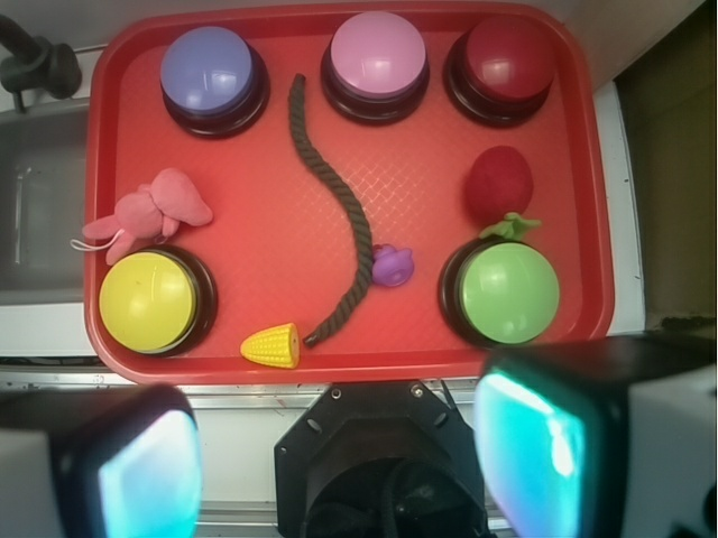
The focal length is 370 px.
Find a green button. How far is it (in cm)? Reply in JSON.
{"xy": [507, 289], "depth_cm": 25.3}
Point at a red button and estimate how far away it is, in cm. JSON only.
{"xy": [507, 58], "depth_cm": 26.6}
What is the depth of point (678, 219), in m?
0.267
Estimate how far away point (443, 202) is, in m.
0.294
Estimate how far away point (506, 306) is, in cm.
25.3
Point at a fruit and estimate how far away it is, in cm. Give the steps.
Location: (498, 184)
Edge pixels: (463, 196), (530, 171)
Size in the image = sqrt((530 - 463)^2 + (196 - 171)^2) = 72 px
Real size: about 4.9 cm
Depth = focal length * real size / size in the image = 370 * 4.9 / 72 = 25.2 cm
